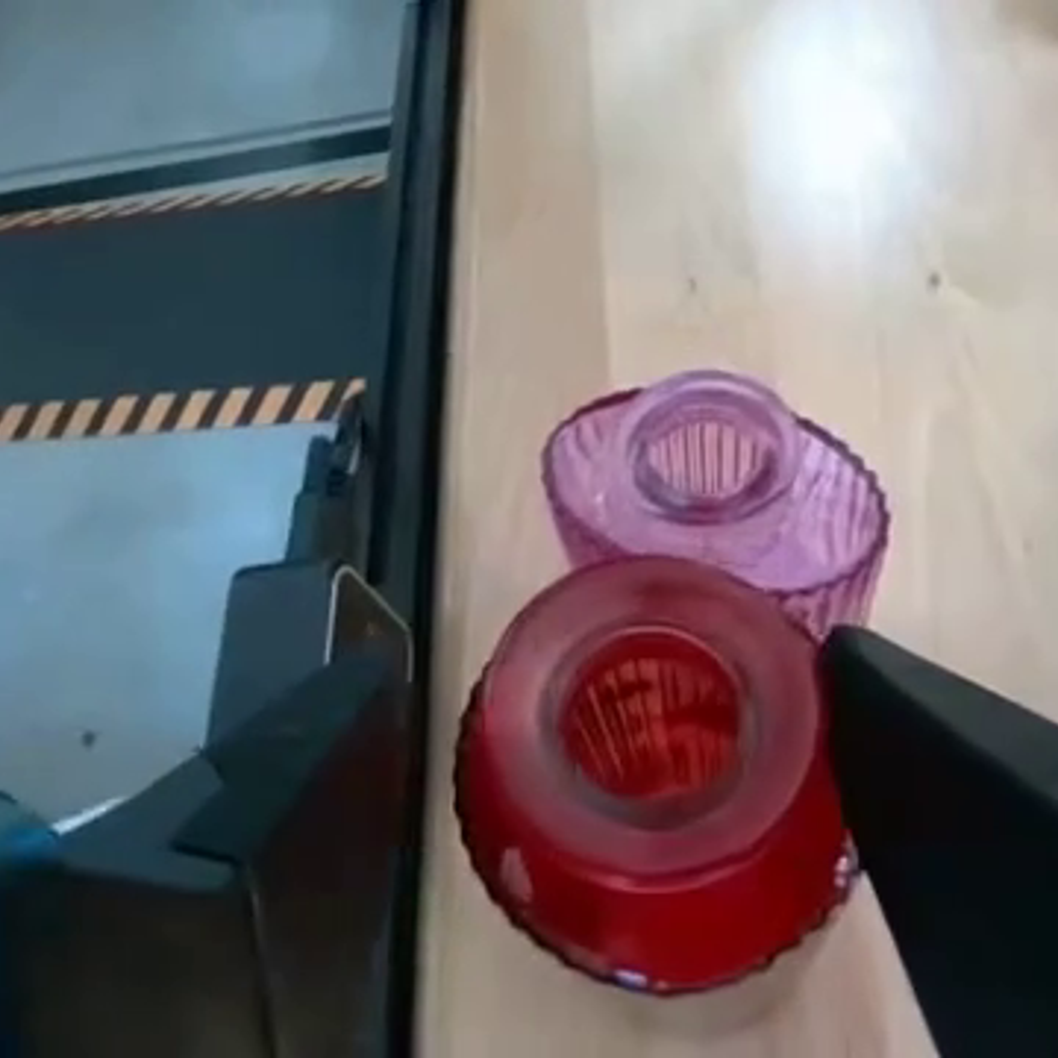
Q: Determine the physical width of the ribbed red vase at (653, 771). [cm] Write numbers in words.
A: Four centimetres.
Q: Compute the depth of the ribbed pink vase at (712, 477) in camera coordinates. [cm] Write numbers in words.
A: Seventeen centimetres.
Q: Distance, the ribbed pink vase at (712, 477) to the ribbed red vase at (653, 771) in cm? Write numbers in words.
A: Eight centimetres.
